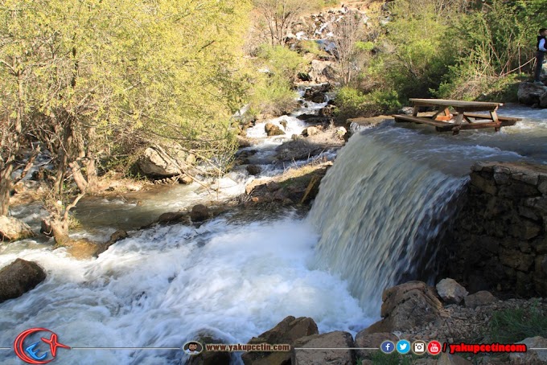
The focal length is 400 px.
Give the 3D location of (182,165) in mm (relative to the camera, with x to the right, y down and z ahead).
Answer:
(-2180, -413, 9641)

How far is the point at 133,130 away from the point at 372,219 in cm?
551

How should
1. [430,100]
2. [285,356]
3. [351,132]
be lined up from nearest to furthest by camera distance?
[285,356] < [430,100] < [351,132]

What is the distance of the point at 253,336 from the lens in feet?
17.8

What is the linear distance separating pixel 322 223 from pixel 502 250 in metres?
4.69

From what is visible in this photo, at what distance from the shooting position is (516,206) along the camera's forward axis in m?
4.15

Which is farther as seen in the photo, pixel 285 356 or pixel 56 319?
pixel 56 319

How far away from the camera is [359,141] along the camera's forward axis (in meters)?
9.35

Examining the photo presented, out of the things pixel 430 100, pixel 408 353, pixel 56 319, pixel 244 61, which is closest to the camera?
pixel 408 353

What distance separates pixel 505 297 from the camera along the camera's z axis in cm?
402

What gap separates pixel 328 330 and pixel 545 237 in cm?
274

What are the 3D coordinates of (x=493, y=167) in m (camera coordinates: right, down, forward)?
(2.38, -0.16, 4.37)

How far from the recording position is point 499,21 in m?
13.2

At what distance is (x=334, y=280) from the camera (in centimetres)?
667

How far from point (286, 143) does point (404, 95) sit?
5115 millimetres

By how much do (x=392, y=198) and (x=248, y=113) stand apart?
642 inches

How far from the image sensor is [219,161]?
35.1ft

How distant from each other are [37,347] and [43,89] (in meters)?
4.34

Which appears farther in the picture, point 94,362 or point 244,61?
point 244,61

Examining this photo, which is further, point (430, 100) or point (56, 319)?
point (430, 100)

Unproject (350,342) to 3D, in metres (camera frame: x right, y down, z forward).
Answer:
(0.70, 1.46, 3.68)

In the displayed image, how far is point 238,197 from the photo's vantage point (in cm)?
1160

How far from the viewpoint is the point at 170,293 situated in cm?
683
